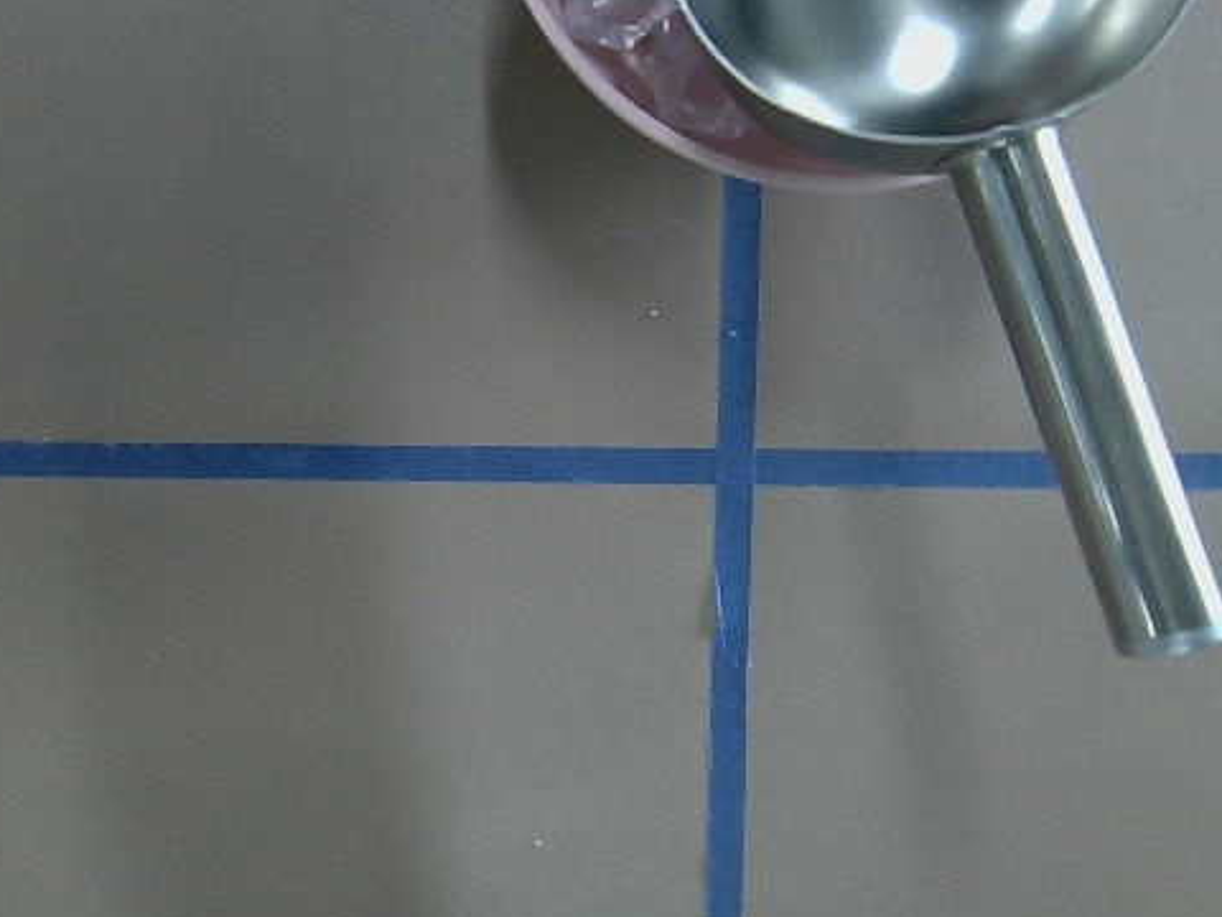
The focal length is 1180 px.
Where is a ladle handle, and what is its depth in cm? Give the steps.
Position in the image: (1029, 230)
Edges: (1000, 144), (1181, 653)
Size in pixels = √((1181 − 1000)² + (653 − 144)²) = 540 px
True size ≈ 9.3 cm
Distance = focal length × true size ÷ size in pixels = 1180 × 9.3 ÷ 540 = 20.3 cm
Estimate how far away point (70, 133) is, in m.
0.319
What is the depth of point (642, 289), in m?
0.315
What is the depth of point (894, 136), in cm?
21.1
